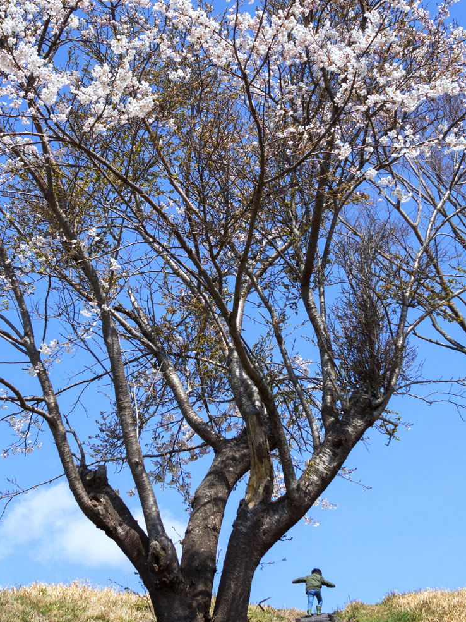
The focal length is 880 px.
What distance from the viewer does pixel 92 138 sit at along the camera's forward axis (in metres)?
9.54

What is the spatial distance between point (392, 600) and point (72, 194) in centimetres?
1493

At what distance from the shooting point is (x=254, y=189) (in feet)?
31.8

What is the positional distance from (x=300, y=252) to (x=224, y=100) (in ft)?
7.59

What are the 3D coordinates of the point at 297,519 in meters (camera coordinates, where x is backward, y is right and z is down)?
(-10.97, 0.78, 2.53)

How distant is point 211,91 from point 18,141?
9.64 ft

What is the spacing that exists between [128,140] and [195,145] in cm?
118

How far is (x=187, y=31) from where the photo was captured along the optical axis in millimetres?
10742

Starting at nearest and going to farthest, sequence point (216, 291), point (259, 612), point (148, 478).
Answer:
point (216, 291) → point (148, 478) → point (259, 612)

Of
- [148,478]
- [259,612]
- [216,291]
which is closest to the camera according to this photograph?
[216,291]

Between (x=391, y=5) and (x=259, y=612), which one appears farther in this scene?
(x=259, y=612)

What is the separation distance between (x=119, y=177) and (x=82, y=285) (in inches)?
120

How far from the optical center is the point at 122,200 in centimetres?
1081

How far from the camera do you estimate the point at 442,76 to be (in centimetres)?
1033

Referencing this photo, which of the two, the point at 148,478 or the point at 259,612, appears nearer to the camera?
the point at 148,478

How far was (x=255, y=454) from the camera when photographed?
36.1 feet

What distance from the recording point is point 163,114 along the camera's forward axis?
35.5 feet

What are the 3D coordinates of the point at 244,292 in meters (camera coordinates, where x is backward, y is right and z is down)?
(-11.58, 0.14, -0.25)

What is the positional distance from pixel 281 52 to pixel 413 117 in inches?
161

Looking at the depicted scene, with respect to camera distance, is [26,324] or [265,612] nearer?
[26,324]

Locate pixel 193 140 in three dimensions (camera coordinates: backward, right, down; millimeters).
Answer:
(-10352, -467, -2017)

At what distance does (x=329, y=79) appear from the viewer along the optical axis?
10.2 m

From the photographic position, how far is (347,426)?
36.9 feet
